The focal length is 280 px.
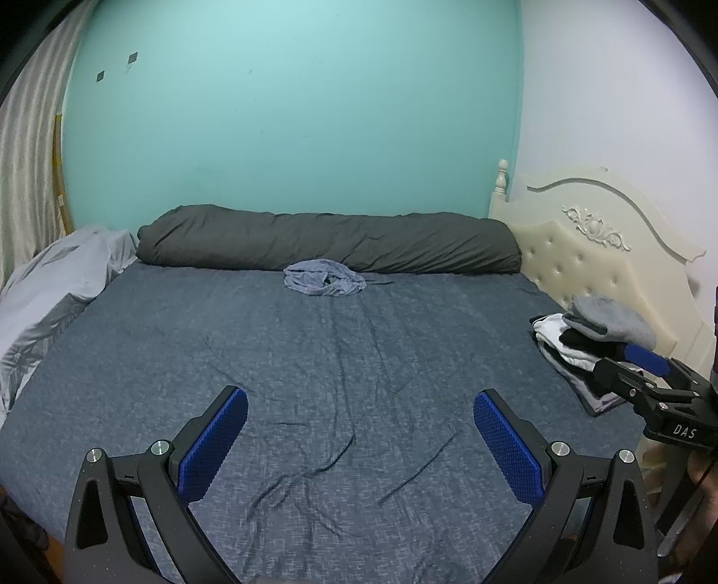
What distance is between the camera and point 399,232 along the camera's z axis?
115.3 centimetres

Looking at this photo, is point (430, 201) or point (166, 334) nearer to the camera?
point (166, 334)

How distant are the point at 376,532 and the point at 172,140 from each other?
1.622m

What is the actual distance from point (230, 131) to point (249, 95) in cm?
20.0

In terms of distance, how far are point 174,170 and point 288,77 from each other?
2.349 feet

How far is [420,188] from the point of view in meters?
1.315

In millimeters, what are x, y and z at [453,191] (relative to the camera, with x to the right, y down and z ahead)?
(511, -619, 1344)

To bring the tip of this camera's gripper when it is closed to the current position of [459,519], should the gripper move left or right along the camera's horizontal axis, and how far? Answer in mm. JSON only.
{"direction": "right", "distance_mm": 167}

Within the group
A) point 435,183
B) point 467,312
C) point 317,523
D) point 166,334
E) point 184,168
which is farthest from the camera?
point 435,183

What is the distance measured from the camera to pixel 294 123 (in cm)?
105.1

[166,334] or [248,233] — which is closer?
[166,334]

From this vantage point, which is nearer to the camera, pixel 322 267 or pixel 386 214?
pixel 322 267

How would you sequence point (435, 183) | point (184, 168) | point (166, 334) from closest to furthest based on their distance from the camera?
1. point (166, 334)
2. point (184, 168)
3. point (435, 183)

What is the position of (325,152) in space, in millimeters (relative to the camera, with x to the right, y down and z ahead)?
(-157, -722, 1152)

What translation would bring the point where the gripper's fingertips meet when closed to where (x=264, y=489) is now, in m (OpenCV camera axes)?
(-0.158, 0.273, 0.240)

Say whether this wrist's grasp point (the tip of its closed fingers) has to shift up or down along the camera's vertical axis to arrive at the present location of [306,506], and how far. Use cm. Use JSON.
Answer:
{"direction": "down", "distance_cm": 28.9}

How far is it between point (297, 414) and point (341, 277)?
0.611 meters

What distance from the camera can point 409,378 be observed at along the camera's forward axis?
2.112 feet

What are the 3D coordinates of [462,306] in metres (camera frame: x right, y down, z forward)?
(0.385, 0.000, 0.971)

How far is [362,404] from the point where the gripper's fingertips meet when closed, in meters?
0.468

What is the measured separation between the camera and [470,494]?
1.238 feet

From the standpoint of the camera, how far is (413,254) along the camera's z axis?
112.1 centimetres

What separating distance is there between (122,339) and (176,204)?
0.852 m

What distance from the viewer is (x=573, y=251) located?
849mm

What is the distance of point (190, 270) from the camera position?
0.964 meters

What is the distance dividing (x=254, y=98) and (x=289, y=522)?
4.875ft

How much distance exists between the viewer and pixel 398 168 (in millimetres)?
1244
